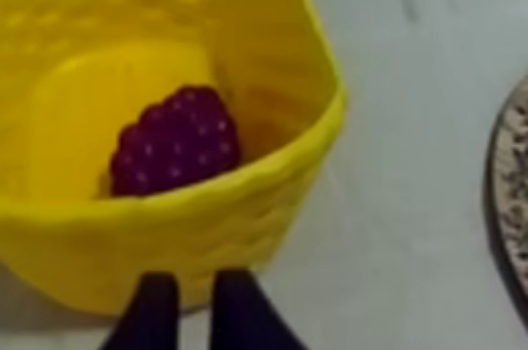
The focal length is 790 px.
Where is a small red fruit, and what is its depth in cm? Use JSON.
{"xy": [180, 147], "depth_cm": 41.9}
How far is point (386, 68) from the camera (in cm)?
50.4
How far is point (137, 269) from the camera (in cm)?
34.6
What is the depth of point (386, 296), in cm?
39.7
